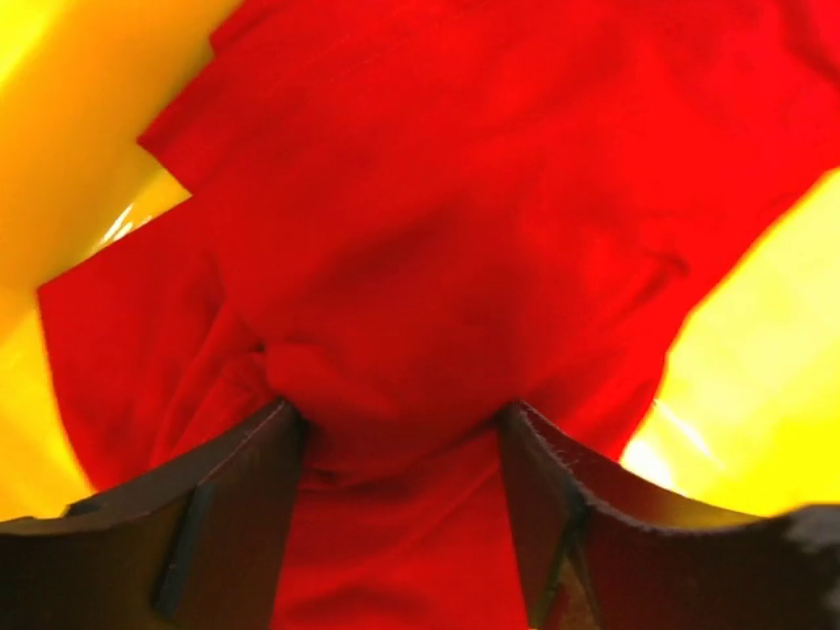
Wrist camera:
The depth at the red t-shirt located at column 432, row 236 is 5.2 in.
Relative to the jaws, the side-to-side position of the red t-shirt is 0.4 in to the right.
